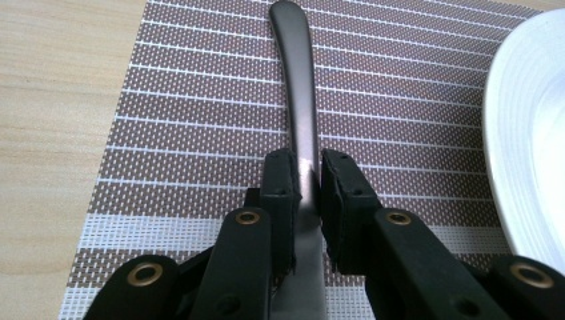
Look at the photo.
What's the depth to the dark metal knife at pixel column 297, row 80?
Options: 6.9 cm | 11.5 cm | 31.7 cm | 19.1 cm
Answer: 11.5 cm
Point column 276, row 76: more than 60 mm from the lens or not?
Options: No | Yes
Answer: Yes
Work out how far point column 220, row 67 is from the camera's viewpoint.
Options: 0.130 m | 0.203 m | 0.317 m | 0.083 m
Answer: 0.130 m
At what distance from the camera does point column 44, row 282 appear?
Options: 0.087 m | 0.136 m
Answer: 0.087 m
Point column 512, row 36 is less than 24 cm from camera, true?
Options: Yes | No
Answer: Yes
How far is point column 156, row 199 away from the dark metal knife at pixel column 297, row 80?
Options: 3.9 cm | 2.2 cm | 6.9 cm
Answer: 6.9 cm
